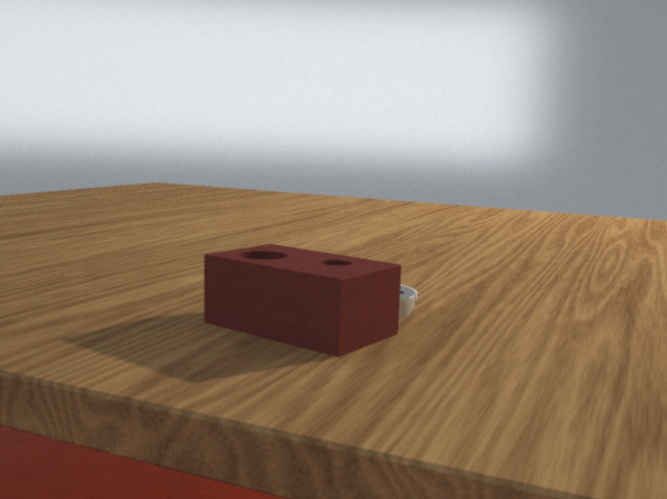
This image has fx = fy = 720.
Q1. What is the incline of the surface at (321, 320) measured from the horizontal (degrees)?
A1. 90°

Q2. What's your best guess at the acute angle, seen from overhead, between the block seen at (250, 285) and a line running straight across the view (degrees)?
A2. 37°

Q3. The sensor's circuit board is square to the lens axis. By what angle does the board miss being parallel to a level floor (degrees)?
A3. 80°

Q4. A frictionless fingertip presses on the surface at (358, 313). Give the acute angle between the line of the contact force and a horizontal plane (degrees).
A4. 0°

